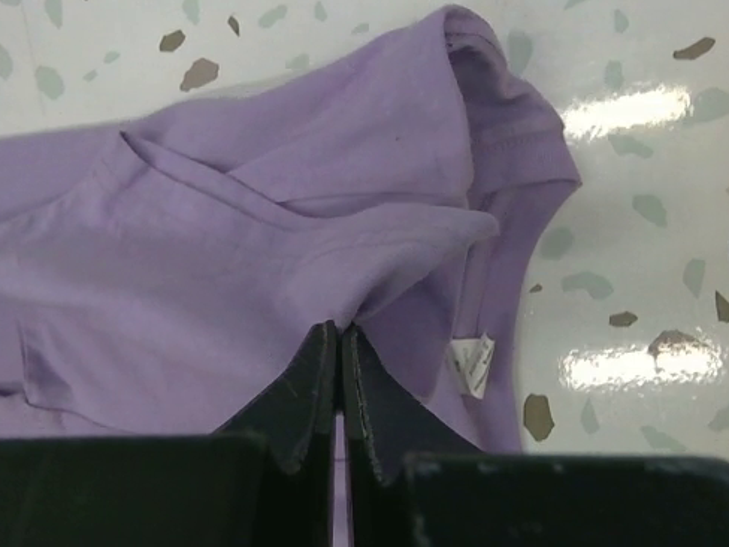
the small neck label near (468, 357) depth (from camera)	24.5 cm
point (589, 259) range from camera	23.7 cm
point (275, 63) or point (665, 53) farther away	point (275, 63)
